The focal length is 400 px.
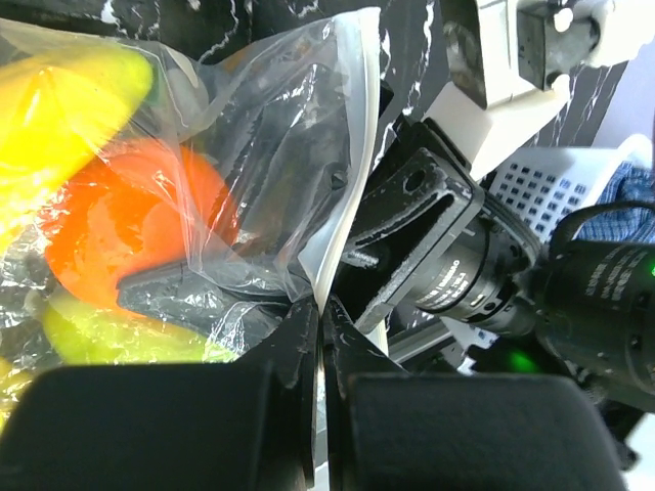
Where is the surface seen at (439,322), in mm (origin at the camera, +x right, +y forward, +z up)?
(138, 499, -92)

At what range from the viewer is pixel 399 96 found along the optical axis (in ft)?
0.919

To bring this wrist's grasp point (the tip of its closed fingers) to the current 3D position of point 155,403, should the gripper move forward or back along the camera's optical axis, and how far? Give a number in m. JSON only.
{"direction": "back", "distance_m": 0.116}

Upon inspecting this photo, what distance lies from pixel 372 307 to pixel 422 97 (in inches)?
8.16

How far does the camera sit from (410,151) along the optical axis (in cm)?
15.9

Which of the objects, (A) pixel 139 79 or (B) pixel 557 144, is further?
(B) pixel 557 144

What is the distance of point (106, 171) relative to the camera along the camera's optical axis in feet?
0.518

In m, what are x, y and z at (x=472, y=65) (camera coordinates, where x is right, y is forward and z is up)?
(0.051, 0.140, 0.065)

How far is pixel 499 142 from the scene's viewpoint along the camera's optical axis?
0.483ft

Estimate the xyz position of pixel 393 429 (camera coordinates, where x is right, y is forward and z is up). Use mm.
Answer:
(6, 36, -16)

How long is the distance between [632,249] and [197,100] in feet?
0.649

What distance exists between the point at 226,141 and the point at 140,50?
0.165 feet

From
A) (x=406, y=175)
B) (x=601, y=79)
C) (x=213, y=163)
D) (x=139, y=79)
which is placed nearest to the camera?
(x=406, y=175)

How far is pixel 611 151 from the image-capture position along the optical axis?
311mm

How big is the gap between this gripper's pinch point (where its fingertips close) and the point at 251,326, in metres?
0.033

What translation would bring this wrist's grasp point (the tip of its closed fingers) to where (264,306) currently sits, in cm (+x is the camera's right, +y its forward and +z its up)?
(-2.3, 0.7, -0.3)

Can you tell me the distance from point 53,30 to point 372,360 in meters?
0.173

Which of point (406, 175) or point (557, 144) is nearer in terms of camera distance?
point (406, 175)

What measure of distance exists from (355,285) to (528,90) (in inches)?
3.70

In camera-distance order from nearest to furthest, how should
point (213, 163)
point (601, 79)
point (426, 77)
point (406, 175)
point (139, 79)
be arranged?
point (406, 175), point (139, 79), point (213, 163), point (426, 77), point (601, 79)

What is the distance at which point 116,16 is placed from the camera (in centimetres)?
16.3

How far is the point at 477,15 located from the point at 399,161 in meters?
0.057

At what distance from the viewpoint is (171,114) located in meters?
0.181

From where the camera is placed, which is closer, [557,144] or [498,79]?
[498,79]

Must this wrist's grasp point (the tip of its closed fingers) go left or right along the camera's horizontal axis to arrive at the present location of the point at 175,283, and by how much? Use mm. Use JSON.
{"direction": "left", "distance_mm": 58}

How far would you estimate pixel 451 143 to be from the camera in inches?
6.11

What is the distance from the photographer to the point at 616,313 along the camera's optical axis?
14.3cm
